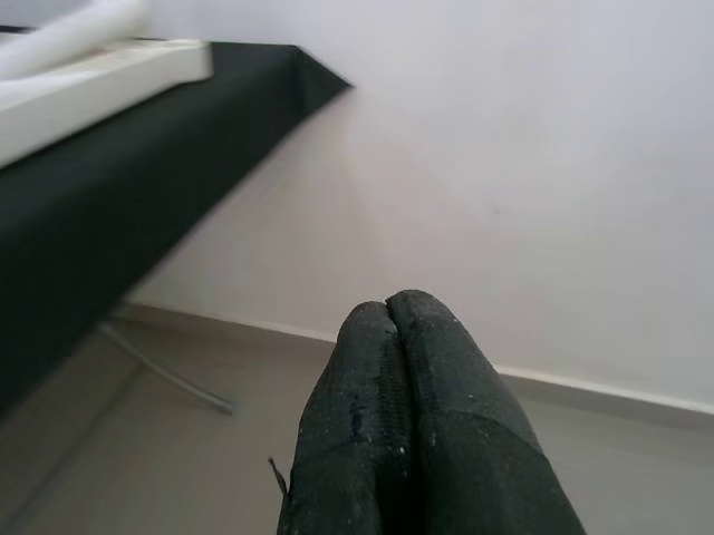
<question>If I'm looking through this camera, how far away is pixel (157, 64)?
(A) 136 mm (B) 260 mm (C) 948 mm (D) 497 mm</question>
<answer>D</answer>
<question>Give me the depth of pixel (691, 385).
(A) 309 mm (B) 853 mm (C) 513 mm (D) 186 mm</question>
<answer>B</answer>
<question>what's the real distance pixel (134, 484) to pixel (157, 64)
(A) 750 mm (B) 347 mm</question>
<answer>A</answer>
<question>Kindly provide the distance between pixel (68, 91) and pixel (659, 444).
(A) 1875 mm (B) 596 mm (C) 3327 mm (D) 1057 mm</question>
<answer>D</answer>
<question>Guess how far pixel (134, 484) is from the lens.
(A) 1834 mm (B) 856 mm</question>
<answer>B</answer>
